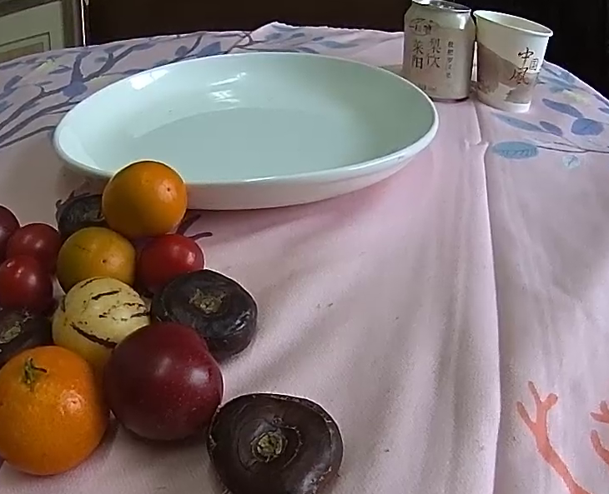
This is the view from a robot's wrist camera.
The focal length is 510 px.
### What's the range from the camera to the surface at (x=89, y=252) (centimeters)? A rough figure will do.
21 cm

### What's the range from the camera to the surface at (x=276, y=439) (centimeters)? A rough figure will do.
15 cm

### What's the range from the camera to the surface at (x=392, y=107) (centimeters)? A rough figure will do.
38 cm

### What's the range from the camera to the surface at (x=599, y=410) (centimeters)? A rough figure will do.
18 cm

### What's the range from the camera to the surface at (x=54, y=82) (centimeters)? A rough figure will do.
53 cm

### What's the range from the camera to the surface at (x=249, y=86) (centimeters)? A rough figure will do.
43 cm

